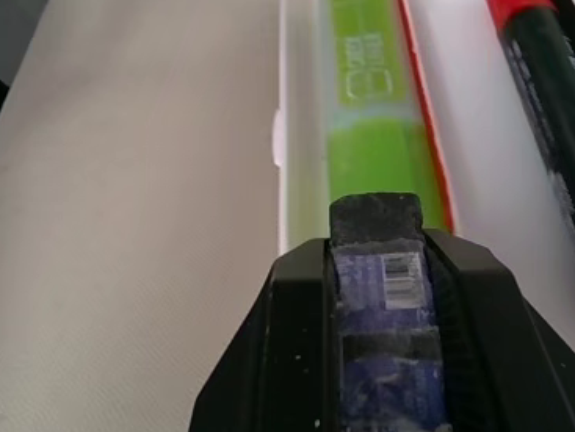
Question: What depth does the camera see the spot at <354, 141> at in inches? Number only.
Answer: 5.8

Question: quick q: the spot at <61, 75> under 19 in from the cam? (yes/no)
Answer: yes

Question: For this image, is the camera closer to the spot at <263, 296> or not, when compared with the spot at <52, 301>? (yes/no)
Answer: yes

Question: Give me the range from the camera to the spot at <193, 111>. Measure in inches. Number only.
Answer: 8.1

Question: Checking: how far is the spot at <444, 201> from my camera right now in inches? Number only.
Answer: 5.5

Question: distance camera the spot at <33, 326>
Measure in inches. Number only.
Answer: 6.4

